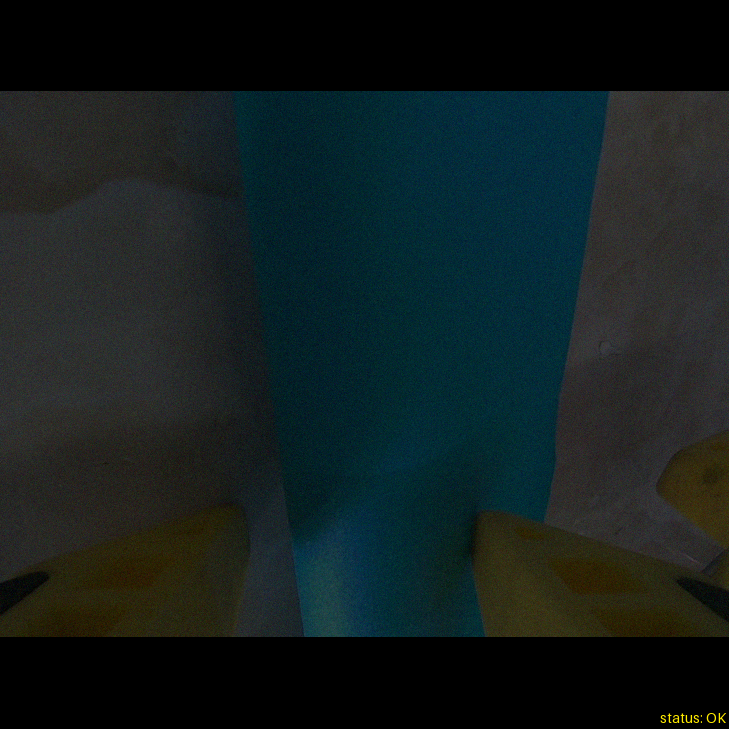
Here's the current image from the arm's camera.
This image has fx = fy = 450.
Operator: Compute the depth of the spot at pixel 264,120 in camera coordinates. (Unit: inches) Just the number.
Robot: 2.4
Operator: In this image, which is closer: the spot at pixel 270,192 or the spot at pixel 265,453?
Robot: spot at pixel 270,192
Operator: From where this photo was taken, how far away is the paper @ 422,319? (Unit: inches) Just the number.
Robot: 3.0
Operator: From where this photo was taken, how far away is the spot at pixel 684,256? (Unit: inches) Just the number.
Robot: 6.5
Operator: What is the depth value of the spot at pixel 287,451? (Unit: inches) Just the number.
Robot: 3.1
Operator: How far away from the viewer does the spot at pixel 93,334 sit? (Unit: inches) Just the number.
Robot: 2.7
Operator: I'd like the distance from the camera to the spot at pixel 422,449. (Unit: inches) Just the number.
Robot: 3.4
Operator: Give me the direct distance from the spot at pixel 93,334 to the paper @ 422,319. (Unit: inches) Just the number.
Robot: 2.1
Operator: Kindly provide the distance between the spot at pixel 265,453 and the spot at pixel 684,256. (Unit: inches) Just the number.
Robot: 6.7
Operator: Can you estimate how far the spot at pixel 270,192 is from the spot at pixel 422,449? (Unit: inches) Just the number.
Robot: 2.1
